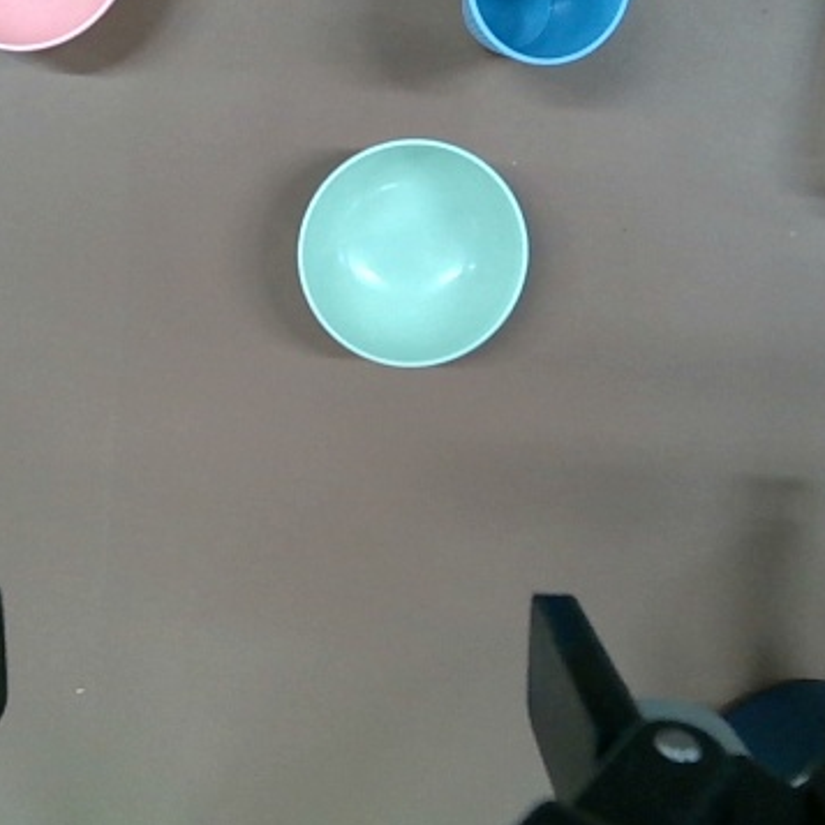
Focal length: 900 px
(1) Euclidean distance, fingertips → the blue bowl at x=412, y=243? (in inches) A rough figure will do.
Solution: 17
